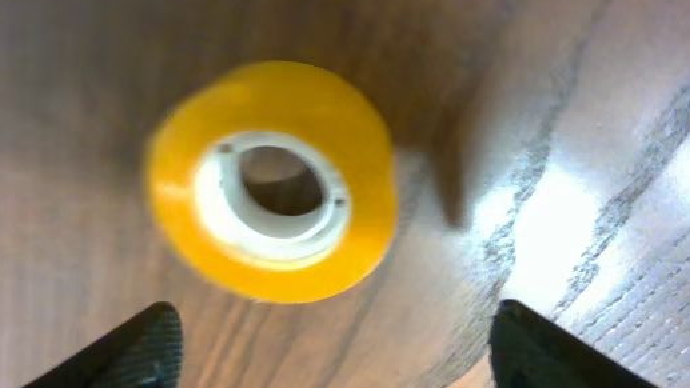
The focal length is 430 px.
Prompt: Point column 683, row 276: less than 5cm from camera? Yes or no?
Response: no

Prompt: Looking at this photo, is point column 199, row 191 farther from the camera than point column 529, row 296? Yes or no?
Response: no

Prompt: Checking: how far is point column 455, row 171 from point column 529, row 296? Use centimeters. Reply in plain English.
Response: Approximately 4.4cm.

Prompt: How far into the scene is point column 302, row 7, counting from the camera? Use centimeters. Reply in plain English.
Response: Close to 9.1cm.

Prompt: I'm checking: point column 340, row 4 further than 20cm from the camera? Yes or no?
Response: no

Prompt: Depth of point column 339, row 43 from the viewer? Use centimeters. Reply in plain English.
Response: Maybe 9.4cm.

Prompt: Quick one: depth of point column 455, row 171? Use centimeters. Reply in plain English.
Response: Close to 10.6cm.

